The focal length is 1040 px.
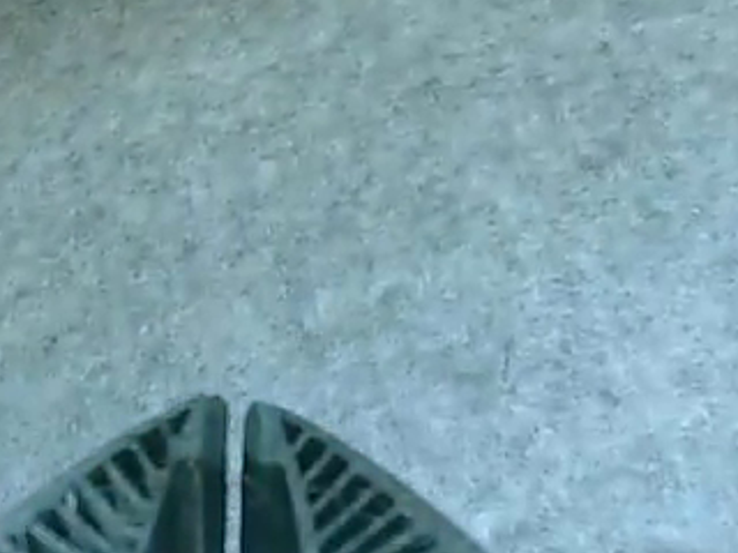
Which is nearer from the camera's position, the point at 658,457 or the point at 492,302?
the point at 658,457

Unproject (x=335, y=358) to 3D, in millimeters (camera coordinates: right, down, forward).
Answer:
(-8, 19, 237)

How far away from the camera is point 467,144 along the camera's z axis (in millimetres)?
259

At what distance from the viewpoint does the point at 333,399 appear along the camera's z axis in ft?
0.761

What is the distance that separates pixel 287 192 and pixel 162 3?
0.298ft

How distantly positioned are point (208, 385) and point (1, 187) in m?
0.098

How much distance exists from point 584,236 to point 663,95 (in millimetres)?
43

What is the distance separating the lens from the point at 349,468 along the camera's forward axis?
0.372 ft

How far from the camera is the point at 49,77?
310 millimetres

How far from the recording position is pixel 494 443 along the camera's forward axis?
0.218 m

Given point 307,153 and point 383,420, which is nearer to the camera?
point 383,420

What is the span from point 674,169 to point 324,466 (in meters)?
0.153

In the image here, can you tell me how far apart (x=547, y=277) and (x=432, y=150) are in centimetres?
4.7

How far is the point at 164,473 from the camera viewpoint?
112mm

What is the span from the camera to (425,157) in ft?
0.852

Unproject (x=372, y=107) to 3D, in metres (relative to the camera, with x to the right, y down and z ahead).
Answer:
(0.001, -0.045, 0.272)

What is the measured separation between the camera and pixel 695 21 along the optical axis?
0.856 ft

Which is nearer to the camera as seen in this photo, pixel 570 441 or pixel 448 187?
pixel 570 441

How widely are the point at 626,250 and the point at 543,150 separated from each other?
0.034 m

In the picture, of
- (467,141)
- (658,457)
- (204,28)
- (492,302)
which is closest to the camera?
(658,457)

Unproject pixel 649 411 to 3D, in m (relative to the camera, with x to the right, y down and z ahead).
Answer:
(0.056, 0.027, 0.214)

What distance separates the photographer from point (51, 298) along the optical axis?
0.266 meters

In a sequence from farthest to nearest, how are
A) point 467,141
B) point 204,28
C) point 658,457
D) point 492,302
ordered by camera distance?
point 204,28 > point 467,141 > point 492,302 > point 658,457
